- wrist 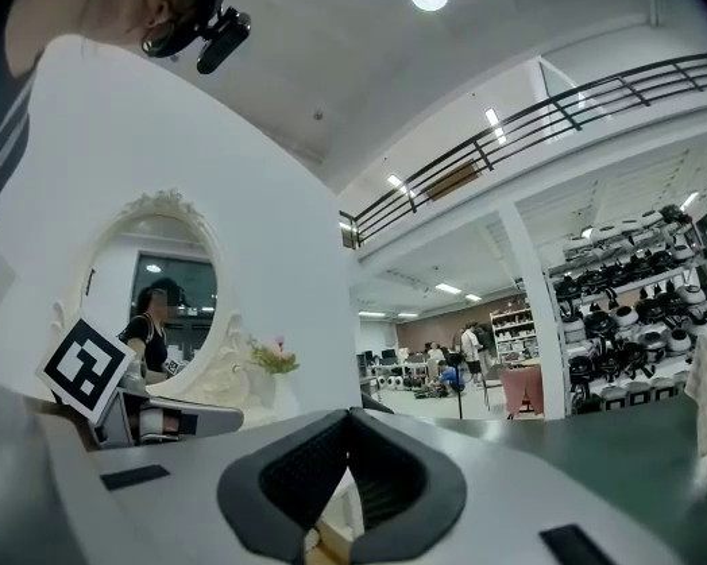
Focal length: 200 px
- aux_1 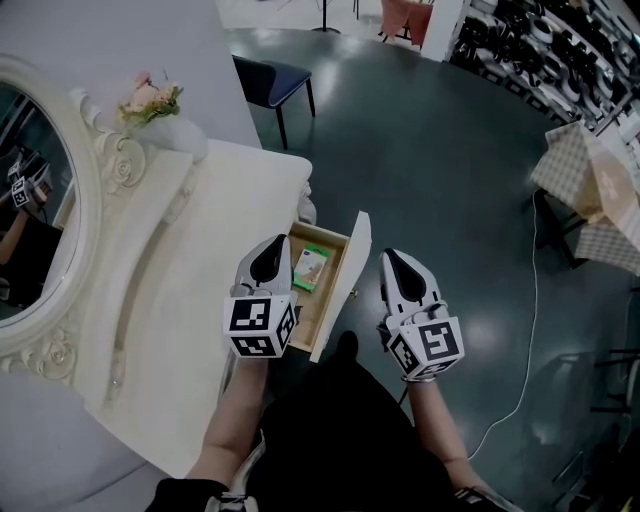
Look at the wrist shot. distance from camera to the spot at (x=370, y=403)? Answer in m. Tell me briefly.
Roughly 0.91 meters from the viewpoint.

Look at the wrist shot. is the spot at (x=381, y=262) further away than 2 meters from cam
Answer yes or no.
yes

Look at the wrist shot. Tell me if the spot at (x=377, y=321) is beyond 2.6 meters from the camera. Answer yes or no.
yes

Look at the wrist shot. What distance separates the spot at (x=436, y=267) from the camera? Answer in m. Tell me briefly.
Looks like 3.84 meters.

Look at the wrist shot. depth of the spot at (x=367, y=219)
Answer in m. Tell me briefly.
Roughly 3.76 meters from the viewpoint.

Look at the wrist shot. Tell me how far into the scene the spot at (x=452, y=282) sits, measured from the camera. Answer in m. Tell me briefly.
It's about 4.52 meters away.

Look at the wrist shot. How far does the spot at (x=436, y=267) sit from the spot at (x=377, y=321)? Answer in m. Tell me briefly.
Best guess: 2.10 meters.

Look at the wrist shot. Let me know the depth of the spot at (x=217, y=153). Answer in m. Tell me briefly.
Maybe 0.76 meters.

